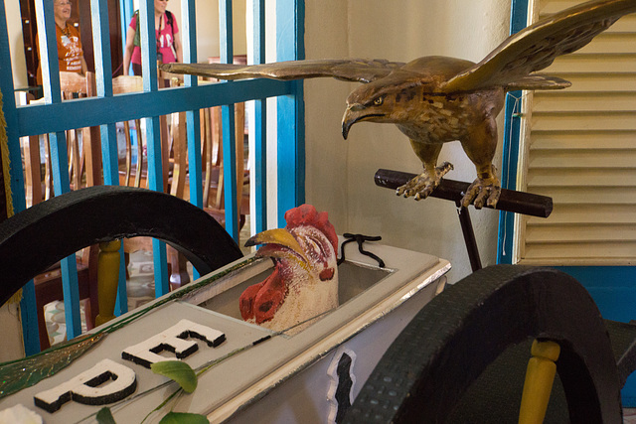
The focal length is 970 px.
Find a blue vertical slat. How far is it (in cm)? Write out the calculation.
Pixel: (69, 260)
Edges: (57, 133), (75, 336)
Size in pixels = √((75 − 57)² + (336 − 133)²) = 204 px
Physical size ≈ 51.8 cm
Distance from the camera = focal length × physical size / size in pixels = 970 × 51.8 / 204 = 246.3 cm
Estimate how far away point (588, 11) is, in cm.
178.5
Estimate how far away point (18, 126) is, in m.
2.239
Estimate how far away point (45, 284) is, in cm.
309.3
